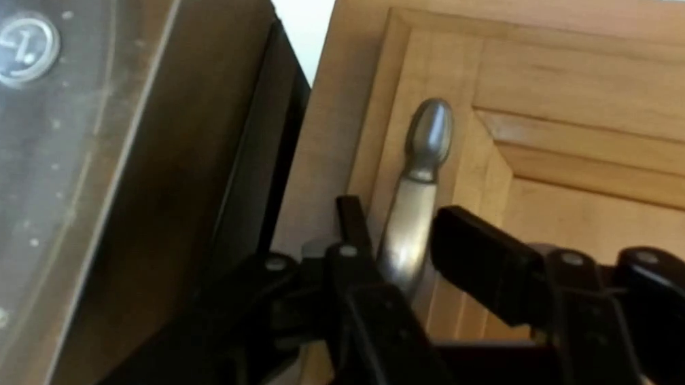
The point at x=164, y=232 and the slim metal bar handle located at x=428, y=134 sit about 9.2 cm from each other.
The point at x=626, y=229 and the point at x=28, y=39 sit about 20.1 cm from each other.
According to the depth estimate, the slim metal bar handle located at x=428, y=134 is 17.1 cm from the camera.
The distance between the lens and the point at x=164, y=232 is 12.5 cm.
